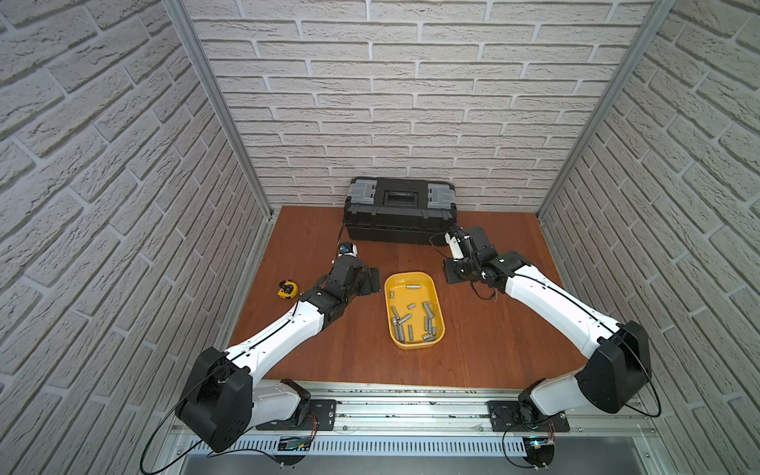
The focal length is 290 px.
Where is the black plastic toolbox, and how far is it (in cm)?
(382, 210), 100.5 cm
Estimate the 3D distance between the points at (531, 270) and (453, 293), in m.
0.456
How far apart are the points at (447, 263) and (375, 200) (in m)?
0.401
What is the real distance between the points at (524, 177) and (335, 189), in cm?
76.3
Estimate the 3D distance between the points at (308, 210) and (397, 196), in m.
0.428
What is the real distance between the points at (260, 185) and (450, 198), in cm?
75.1
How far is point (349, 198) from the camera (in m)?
1.027
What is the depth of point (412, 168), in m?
1.112
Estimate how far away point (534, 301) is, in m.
0.532
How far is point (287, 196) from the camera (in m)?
1.216
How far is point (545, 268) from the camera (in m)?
1.059
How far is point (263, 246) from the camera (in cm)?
113.9
